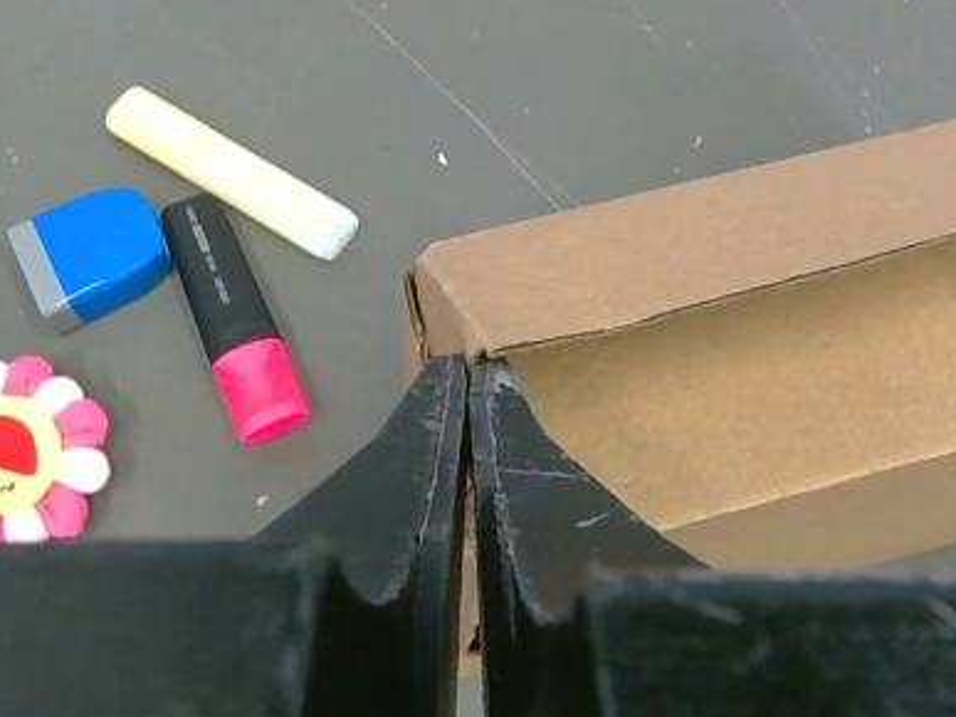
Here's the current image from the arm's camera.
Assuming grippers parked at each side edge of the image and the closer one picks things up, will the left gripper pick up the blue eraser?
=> Yes.
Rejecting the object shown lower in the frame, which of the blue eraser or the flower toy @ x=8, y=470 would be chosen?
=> The blue eraser.
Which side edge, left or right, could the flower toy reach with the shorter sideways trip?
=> Left.
